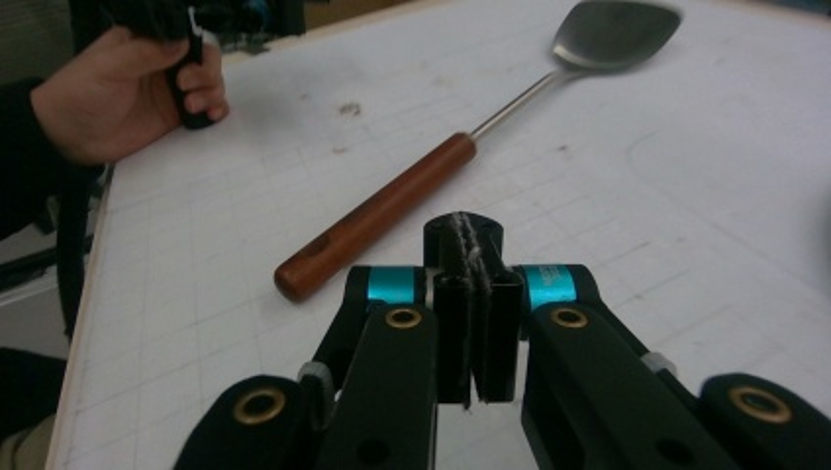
How far should the jaws open to grab the brown wooden handle? Reply in plain English.
Looks like 1.7 cm.

Measure the straight-line distance from the thin metal shaft seen at (557,75) to the brown wooden handle seen at (334,249). Reply in plain English.
It's about 22.4 cm.

In terms of distance to the camera, which is greater: the thin metal shaft or the brown wooden handle? Reply in plain English.
The thin metal shaft is the farther one.

